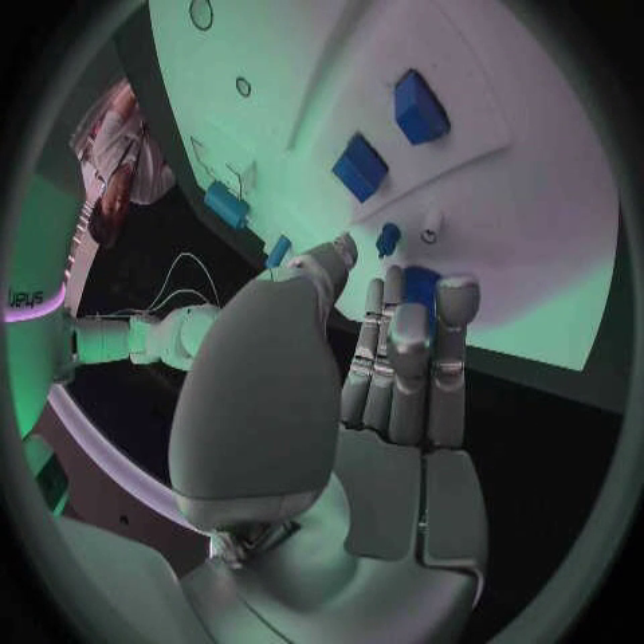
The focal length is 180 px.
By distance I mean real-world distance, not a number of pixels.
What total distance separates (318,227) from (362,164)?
102 mm

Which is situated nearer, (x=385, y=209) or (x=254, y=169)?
(x=385, y=209)

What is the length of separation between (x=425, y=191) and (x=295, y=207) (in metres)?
0.123

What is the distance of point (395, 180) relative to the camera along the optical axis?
0.255 ft

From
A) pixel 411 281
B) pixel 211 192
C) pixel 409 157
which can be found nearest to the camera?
pixel 409 157

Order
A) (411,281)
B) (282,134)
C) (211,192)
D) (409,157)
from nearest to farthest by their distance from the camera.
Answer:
1. (409,157)
2. (282,134)
3. (411,281)
4. (211,192)

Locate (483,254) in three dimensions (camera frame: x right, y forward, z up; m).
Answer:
(0.090, 0.077, 0.031)

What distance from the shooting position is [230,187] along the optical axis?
188mm

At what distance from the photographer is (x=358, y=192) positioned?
0.256ft

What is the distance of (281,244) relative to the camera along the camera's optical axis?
206 millimetres

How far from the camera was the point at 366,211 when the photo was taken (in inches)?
4.34

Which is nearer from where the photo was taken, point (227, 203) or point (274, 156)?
point (274, 156)

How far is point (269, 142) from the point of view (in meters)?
0.107

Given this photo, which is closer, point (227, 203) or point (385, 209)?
point (385, 209)

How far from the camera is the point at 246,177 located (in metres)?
0.146

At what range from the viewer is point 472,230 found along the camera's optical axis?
0.238ft

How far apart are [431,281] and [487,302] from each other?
45 mm

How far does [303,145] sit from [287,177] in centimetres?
4.1

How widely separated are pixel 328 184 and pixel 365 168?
5.0 centimetres

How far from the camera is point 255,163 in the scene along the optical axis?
0.137m

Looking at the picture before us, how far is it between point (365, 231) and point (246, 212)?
0.602 feet

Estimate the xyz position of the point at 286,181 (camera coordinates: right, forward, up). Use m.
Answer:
(-0.032, 0.138, 0.097)

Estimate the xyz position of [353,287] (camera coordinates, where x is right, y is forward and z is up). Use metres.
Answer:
(0.038, 0.232, 0.036)
